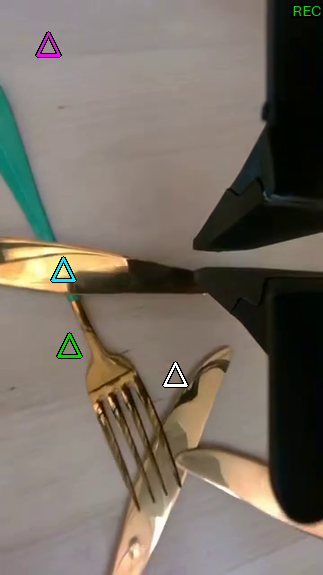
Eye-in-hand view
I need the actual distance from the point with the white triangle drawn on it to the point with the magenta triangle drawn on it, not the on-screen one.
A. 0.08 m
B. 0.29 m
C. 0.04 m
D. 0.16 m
D.

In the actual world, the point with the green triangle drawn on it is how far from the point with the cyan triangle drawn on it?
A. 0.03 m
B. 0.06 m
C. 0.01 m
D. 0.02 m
A.

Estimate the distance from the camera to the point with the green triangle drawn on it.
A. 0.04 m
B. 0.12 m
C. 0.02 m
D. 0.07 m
B.

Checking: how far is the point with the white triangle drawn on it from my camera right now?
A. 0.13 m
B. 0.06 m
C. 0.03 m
A.

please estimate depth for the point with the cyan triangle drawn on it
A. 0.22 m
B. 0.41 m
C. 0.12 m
C.

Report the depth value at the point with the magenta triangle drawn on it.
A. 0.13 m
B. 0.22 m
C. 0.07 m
A.

